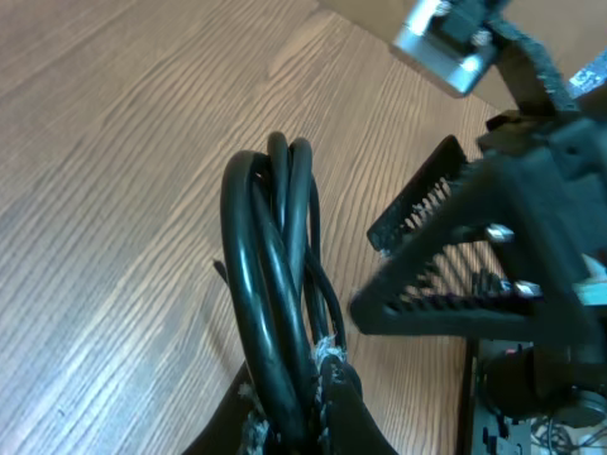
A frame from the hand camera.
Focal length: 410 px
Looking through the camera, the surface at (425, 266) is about 14.7cm away.
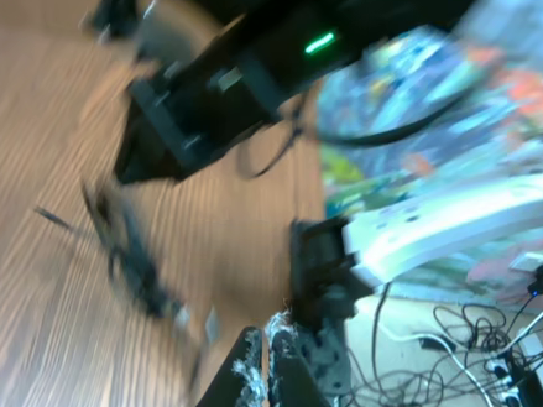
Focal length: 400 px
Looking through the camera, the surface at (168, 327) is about 48.5cm away.
